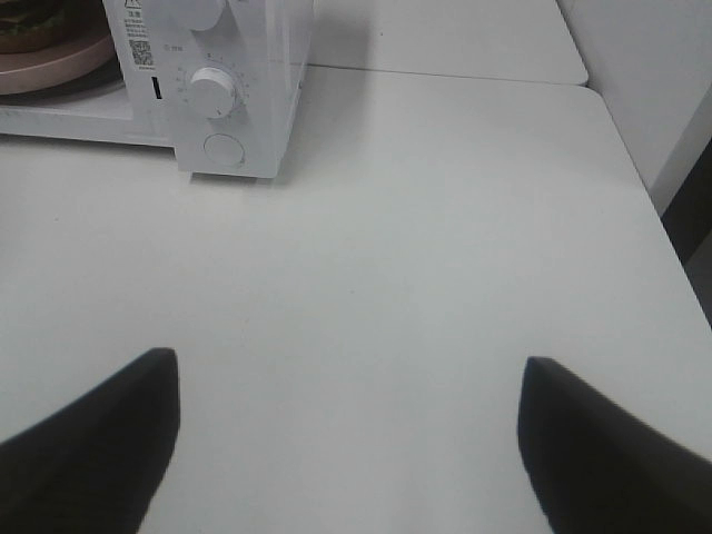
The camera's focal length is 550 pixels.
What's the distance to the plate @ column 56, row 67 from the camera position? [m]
0.510 m.
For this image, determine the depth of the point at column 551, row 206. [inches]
20.7 in.
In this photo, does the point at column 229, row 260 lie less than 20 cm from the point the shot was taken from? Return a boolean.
False
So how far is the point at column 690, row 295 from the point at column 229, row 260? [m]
0.379 m.
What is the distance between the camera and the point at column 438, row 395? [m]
0.383 m.
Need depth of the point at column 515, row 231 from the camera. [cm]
50.1 cm.
